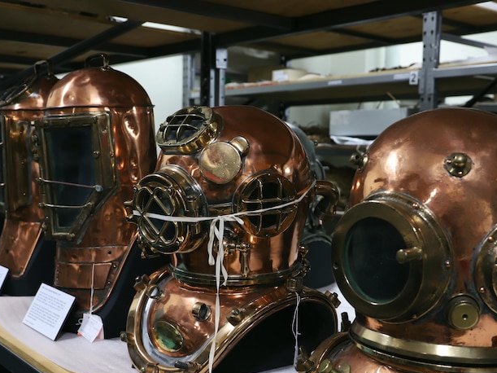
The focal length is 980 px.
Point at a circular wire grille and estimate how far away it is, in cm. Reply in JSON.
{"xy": [265, 200], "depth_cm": 157.8}
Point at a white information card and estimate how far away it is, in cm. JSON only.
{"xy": [49, 311], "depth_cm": 189.9}
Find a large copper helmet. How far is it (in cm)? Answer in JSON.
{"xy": [226, 250], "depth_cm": 159.6}
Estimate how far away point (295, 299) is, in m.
1.63
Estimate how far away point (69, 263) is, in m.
1.97
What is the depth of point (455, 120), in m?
1.33
